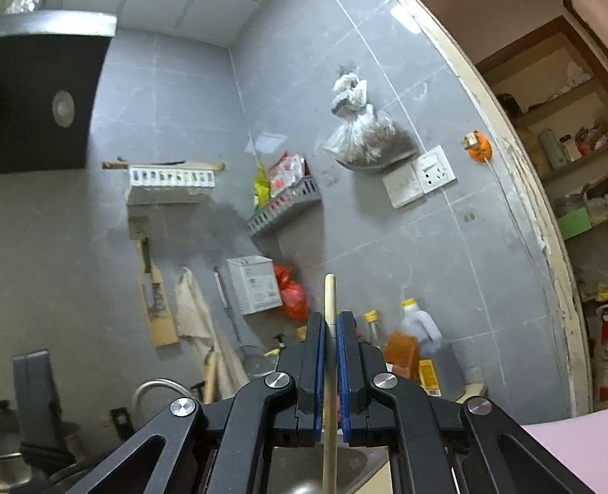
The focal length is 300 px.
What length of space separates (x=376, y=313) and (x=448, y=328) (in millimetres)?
190

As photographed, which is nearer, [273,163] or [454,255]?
[454,255]

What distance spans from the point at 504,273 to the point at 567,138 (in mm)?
1447

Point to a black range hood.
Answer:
(18, 96)

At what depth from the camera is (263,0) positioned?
1.012 meters

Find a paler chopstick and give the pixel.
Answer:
[329, 407]

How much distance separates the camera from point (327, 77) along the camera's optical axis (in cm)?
81.1

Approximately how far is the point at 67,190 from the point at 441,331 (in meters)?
1.017

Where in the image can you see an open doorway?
(576, 110)

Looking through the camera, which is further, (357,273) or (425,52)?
(357,273)

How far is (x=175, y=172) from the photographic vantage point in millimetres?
734

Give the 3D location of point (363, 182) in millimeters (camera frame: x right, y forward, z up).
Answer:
(153, 762, 166)

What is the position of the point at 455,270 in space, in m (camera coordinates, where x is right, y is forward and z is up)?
(0.329, 0.605, -0.054)

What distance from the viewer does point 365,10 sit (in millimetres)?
681

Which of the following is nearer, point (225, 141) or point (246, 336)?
point (246, 336)

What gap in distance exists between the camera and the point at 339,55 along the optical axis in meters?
0.772

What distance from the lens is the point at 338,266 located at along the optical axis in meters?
0.852

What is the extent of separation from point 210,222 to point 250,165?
29.7cm

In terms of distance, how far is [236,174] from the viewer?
1.016 meters

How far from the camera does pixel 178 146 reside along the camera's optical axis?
902 mm
